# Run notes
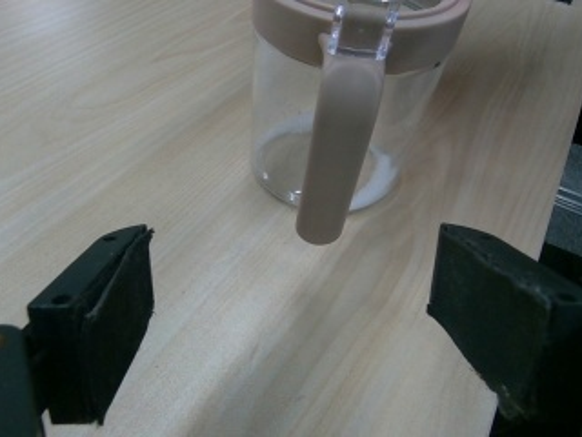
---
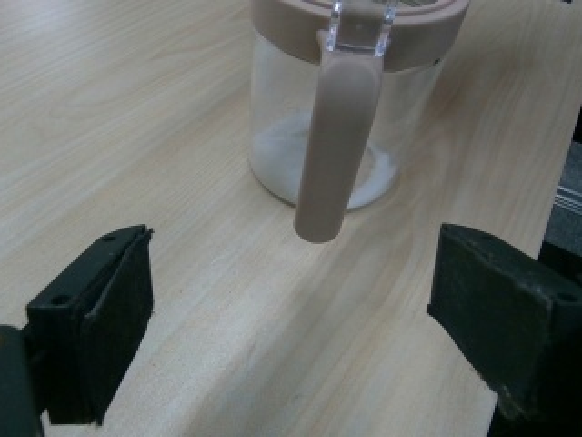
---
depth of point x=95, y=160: 7.9 inches.
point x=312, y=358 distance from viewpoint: 5.8 inches.
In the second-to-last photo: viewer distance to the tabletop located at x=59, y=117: 8.7 inches.
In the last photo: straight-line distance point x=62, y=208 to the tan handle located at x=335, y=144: 5.3 inches.
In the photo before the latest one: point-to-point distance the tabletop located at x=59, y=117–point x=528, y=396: 9.8 inches.
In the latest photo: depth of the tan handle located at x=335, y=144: 4.9 inches.
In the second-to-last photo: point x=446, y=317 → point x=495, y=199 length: 5.7 inches.
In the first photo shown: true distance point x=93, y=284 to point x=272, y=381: 3.6 inches.
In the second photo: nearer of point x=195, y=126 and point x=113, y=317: Point x=113, y=317.
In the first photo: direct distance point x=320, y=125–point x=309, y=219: 1.5 inches.
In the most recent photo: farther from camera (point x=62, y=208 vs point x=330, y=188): Point x=62, y=208.
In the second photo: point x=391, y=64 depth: 5.3 inches.
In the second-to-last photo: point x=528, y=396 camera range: 2.8 inches.
